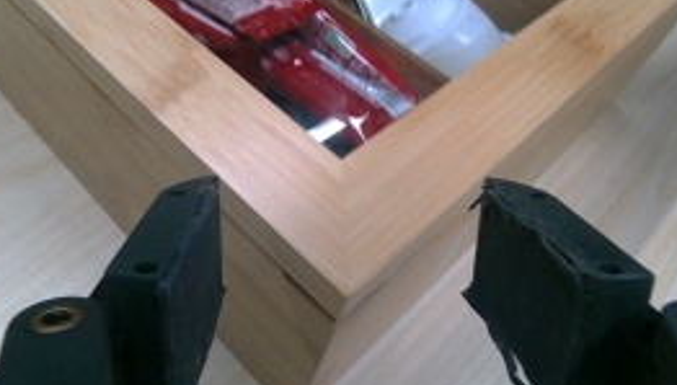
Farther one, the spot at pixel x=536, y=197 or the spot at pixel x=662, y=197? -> spot at pixel x=662, y=197
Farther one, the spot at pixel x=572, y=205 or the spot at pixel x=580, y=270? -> spot at pixel x=572, y=205
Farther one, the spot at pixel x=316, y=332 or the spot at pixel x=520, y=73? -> spot at pixel x=520, y=73
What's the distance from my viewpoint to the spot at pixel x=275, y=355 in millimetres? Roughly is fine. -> 152
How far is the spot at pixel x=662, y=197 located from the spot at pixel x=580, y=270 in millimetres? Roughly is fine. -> 214
